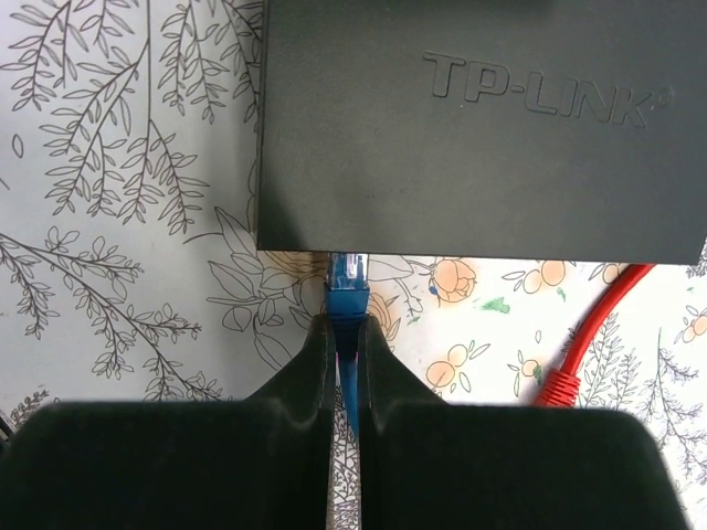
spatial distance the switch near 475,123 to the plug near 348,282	5.8 cm.
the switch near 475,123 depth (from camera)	12.0 cm.
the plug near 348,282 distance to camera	13.2 cm.
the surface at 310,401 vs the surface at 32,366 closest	The surface at 310,401.
